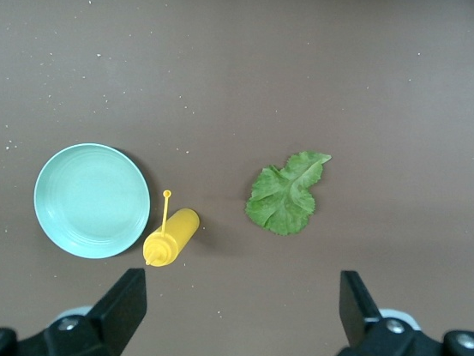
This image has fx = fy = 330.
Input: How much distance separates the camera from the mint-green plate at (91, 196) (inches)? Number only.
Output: 22.8
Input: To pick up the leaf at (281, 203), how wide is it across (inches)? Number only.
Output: 4.0
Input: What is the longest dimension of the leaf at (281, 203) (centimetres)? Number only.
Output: 14.2
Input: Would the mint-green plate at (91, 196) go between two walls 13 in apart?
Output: Yes
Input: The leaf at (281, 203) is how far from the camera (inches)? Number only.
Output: 22.6
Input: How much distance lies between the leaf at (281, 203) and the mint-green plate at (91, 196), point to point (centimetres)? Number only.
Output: 33.3
